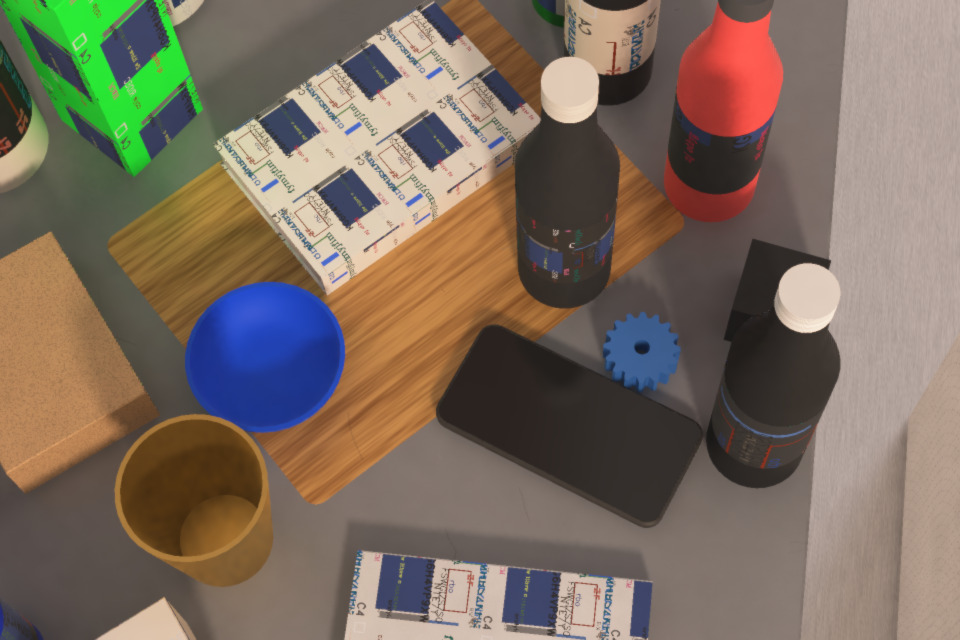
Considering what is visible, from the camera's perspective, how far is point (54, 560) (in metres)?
1.036

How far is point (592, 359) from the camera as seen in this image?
3.526 feet

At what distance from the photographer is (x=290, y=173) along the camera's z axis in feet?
3.612

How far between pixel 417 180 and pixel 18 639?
37.2cm

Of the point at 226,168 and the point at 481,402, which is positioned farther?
the point at 226,168

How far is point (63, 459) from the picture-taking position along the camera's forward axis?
3.420 feet

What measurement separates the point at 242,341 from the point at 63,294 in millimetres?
114

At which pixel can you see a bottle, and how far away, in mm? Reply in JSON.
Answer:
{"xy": [723, 112], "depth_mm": 979}

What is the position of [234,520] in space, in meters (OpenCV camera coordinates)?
(-0.149, 0.122, 1.038)

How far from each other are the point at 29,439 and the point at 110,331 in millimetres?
83

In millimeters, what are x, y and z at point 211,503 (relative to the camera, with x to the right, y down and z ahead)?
(-164, 112, 1043)

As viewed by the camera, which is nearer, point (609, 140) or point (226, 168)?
point (609, 140)

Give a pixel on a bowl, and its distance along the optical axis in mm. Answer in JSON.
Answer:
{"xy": [265, 356], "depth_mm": 1078}

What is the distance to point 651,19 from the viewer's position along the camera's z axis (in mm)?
1067

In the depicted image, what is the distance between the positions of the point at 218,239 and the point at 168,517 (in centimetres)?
19.8

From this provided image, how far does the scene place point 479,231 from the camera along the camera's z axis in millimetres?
1111

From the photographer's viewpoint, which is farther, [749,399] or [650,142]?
[650,142]

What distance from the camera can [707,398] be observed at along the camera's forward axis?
1062mm

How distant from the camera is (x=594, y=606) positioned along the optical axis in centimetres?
100.2
